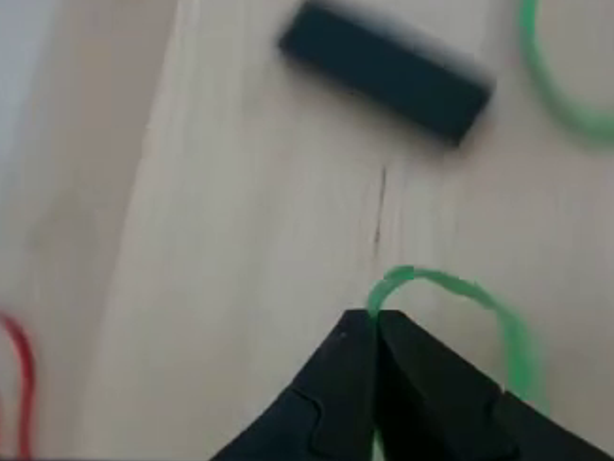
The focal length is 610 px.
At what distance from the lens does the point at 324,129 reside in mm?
168

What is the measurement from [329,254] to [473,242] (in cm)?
3.6

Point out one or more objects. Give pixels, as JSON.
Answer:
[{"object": "thin green rubber band", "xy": [463, 312]}]

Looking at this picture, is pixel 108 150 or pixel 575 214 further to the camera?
pixel 108 150

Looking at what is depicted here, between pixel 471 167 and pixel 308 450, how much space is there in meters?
0.110

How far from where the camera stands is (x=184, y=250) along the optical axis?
0.560 ft

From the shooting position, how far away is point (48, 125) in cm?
19.4

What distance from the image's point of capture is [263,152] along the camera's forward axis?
17.1 cm

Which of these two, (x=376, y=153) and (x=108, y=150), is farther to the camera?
(x=108, y=150)

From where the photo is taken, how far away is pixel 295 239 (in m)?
0.163

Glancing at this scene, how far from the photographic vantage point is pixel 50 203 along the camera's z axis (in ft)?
0.613

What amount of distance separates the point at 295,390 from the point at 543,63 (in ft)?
0.390

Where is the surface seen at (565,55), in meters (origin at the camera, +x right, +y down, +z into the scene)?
(0.065, -0.044, 0.154)

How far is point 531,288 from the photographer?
144 millimetres

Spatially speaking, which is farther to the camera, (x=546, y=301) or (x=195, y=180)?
(x=195, y=180)

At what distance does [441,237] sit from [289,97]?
0.058m

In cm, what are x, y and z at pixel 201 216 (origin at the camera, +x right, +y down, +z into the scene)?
(-3.0, -0.4, 17.2)

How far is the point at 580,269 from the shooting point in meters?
0.142
